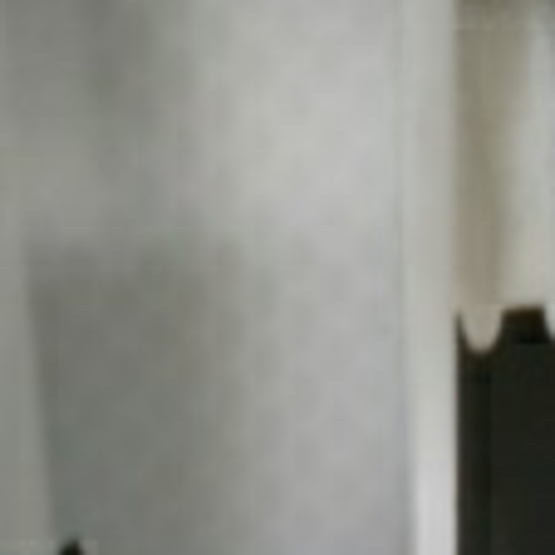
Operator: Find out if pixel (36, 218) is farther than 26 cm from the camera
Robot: No
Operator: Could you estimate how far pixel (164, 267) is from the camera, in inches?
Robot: Roughly 4.9 in
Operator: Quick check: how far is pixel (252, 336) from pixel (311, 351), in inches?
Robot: Roughly 0.4 in
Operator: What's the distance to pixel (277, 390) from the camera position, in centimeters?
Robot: Roughly 12.8 cm
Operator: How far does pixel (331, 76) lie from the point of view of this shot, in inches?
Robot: Roughly 4.6 in
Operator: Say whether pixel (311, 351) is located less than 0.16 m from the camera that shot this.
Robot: Yes
